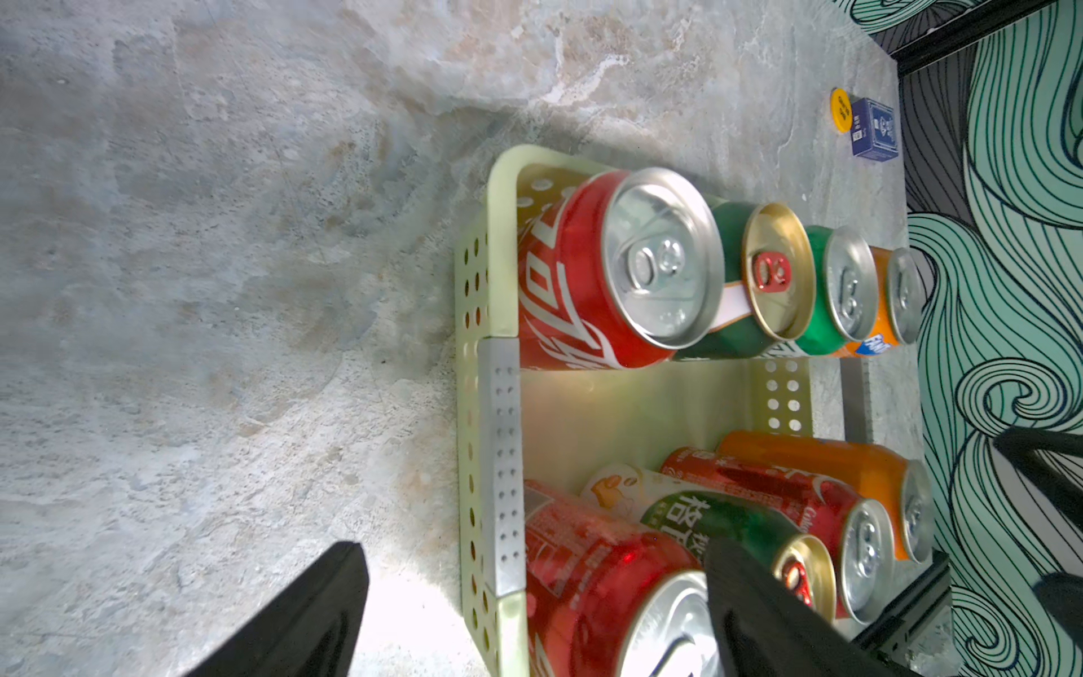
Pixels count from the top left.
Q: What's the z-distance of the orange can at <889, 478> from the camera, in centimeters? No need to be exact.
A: 21 cm
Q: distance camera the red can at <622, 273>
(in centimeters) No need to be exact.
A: 11 cm
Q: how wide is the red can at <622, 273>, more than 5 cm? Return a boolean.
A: true
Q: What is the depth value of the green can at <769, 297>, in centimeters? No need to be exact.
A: 15 cm
